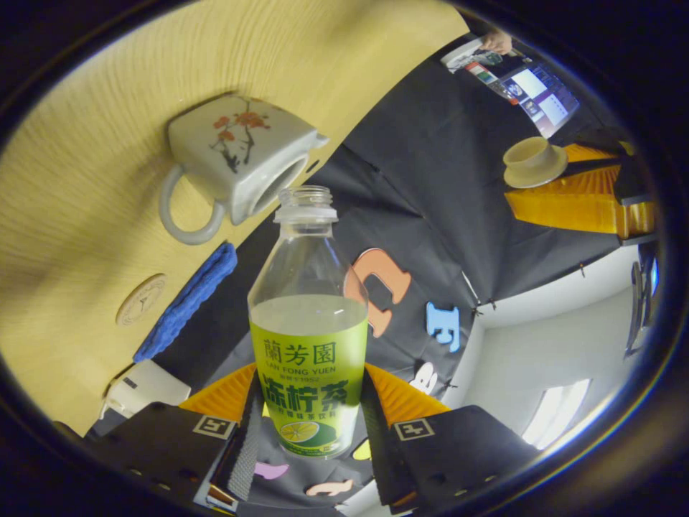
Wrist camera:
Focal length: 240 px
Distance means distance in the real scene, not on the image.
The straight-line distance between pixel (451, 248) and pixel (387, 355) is 0.694 metres.
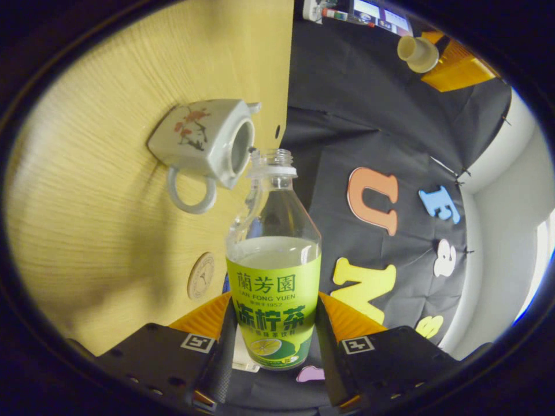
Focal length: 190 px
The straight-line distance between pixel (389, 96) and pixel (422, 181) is 0.602 metres.
